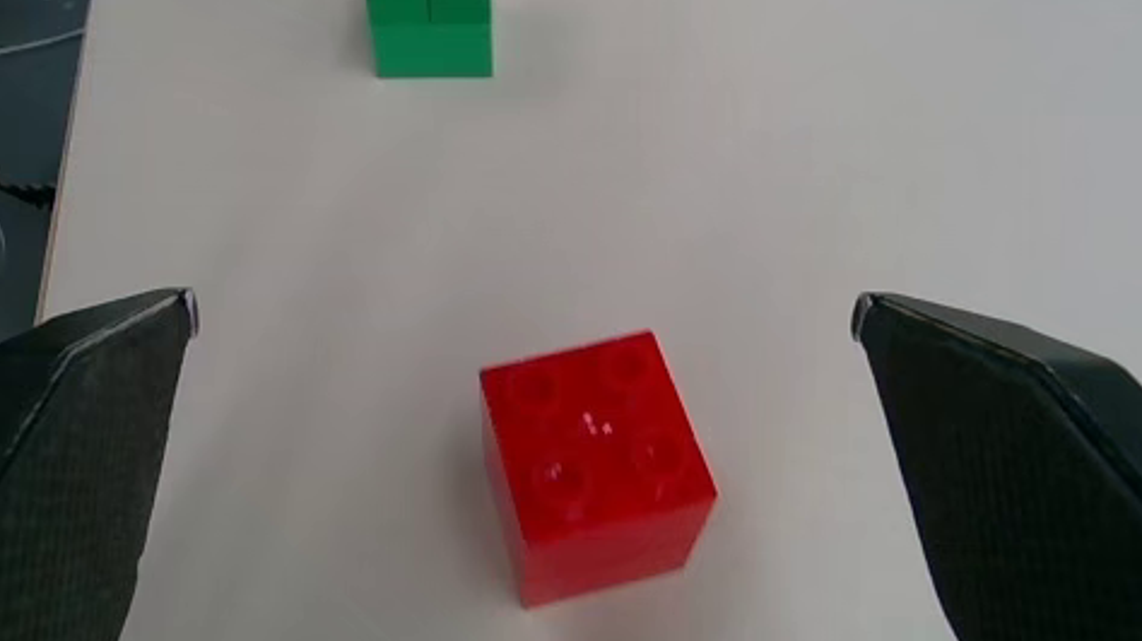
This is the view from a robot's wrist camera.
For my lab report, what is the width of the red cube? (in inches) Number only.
1.3
